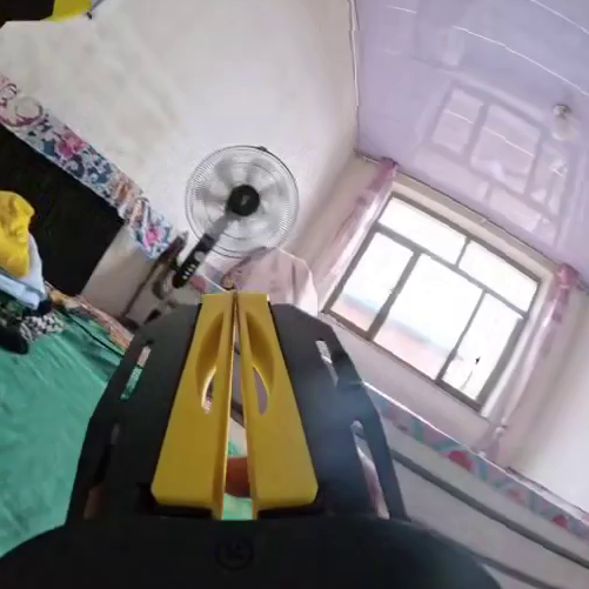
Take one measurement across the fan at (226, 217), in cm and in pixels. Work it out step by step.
Real span ~ 59.4 cm
Endpoints: (203, 160), (243, 257)
Apparent span = sqrt((243 - 203)**2 + (257 - 160)**2) = 105 px
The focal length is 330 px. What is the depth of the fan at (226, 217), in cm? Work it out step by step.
Depth = focal length * real span / apparent span = 330 * 59.4 / 105 = 186.7 cm
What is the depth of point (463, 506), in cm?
170.1
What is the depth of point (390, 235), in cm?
490.1
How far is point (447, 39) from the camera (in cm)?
232.1
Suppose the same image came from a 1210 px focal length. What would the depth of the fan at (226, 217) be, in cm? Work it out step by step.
Depth = focal length * real span / apparent span = 1210 * 59.4 / 105 = 684.5 cm
